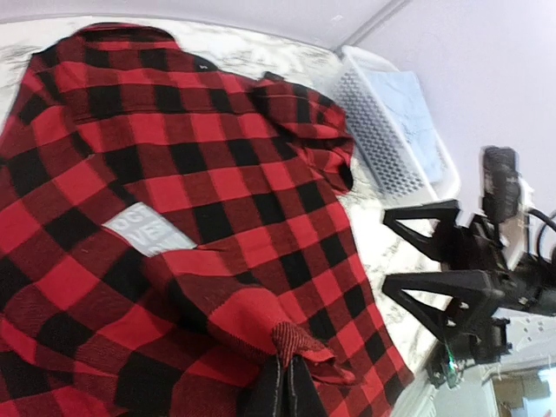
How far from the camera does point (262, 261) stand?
32.5cm

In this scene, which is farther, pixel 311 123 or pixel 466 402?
pixel 466 402

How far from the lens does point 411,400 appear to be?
1.302 feet

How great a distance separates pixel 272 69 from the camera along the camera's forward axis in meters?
0.488

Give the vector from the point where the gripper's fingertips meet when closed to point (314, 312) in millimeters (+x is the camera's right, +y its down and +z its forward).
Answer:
(36, 65, 245)

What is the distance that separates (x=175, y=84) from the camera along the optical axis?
1.049 ft

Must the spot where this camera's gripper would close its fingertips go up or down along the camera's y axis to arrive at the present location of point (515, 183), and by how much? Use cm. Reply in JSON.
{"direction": "up", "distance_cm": 7.4}

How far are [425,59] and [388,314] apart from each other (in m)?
0.597

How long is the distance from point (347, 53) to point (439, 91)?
0.293m

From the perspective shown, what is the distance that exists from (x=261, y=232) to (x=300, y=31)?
0.525m

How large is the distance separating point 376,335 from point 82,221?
0.398m

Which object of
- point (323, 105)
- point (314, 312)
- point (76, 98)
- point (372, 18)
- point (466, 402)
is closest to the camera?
point (76, 98)

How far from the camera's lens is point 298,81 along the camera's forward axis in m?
0.522

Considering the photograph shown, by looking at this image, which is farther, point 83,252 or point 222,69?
point 222,69

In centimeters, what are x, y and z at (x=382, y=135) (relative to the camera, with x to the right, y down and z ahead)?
(17.5, -14.0, 48.5)

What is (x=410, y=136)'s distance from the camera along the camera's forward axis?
0.581 m

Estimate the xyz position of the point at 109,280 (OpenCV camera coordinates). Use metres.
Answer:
(-0.148, 0.056, 0.214)

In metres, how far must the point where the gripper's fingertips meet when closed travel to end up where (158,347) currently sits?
0.169

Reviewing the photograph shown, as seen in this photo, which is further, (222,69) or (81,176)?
(222,69)

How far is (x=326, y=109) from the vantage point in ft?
1.563

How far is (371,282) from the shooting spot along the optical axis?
0.430 meters

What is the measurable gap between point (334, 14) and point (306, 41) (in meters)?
0.099

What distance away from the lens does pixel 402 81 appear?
595 millimetres

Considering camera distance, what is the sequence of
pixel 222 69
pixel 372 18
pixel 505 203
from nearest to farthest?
pixel 505 203 < pixel 222 69 < pixel 372 18

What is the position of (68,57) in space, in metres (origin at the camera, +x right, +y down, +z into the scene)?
(-0.235, -0.171, 0.229)

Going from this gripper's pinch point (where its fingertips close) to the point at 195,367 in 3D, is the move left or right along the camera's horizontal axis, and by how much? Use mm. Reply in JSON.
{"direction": "left", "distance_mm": 74}

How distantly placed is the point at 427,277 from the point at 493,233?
8.7 cm
